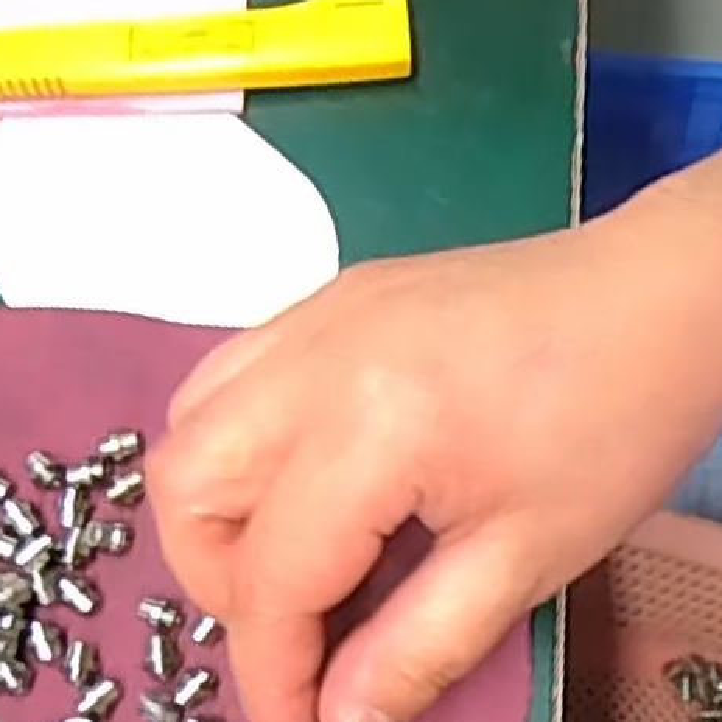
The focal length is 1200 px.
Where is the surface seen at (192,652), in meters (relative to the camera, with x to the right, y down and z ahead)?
(-0.036, 0.063, 0.256)

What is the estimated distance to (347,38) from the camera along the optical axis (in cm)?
30.4

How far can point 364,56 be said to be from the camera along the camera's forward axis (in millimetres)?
304

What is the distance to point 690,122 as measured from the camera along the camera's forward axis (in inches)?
43.66

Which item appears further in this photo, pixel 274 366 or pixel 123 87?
pixel 123 87

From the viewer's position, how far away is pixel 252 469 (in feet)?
0.736

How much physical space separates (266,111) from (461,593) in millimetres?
143

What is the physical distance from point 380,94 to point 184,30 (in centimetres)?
5.0

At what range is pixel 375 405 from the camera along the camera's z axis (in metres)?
0.205

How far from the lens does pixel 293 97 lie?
0.309m

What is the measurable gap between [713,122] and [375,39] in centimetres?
87.2

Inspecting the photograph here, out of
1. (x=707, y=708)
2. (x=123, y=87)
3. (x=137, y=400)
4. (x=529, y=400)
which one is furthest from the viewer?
(x=707, y=708)

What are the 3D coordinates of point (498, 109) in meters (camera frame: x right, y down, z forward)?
(0.035, -0.063, 0.307)

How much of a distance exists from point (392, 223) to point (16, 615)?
4.98 inches

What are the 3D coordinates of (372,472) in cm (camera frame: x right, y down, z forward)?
(0.2, 1.9, 20.6)

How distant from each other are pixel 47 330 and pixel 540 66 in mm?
139

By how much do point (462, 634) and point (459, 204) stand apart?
117mm

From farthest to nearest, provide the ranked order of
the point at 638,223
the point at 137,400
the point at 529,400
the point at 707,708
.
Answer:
the point at 707,708, the point at 137,400, the point at 638,223, the point at 529,400

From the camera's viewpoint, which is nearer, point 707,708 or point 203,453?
point 203,453

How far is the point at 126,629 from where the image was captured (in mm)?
261

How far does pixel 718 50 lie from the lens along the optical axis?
196.7cm

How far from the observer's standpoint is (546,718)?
0.248 metres

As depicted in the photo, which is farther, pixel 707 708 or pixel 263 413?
pixel 707 708
